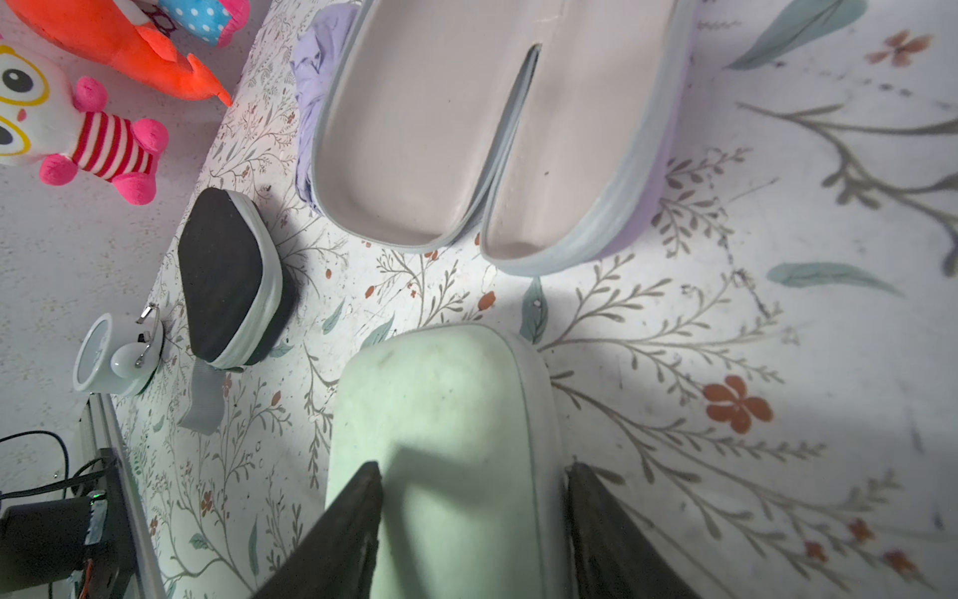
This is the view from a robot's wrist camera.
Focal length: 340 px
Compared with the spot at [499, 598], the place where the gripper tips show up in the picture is higher.
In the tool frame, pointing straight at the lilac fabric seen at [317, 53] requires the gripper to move up.
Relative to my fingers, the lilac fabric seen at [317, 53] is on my left.
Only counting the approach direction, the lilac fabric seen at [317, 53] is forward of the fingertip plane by 19 cm.
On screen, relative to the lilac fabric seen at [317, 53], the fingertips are lower.
